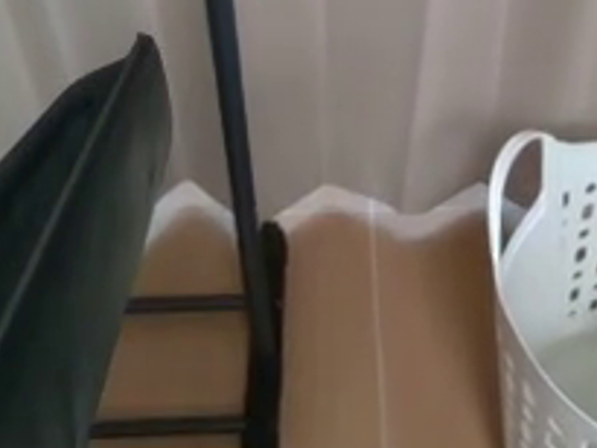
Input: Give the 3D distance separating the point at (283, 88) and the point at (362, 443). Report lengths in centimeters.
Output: About 41.9 centimeters.
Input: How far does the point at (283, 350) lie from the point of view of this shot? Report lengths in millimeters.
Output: That's 1170 millimeters.
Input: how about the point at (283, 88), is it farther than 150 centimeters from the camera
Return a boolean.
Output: false
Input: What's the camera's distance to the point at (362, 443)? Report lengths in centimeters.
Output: It's 108.9 centimeters away.
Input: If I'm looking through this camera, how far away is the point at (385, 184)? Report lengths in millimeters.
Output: Roughly 1240 millimeters.
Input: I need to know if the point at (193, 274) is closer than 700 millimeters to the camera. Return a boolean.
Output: false
